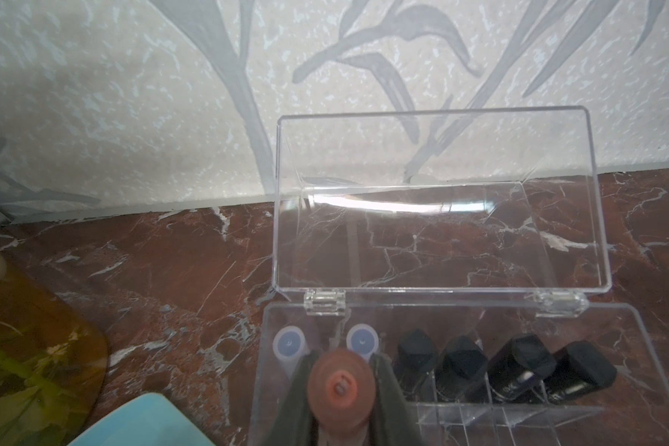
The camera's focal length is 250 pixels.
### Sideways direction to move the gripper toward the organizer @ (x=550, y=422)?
right

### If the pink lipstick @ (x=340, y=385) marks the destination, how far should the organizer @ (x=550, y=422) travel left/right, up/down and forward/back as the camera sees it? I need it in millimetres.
left by 141 / up by 86 / back by 104

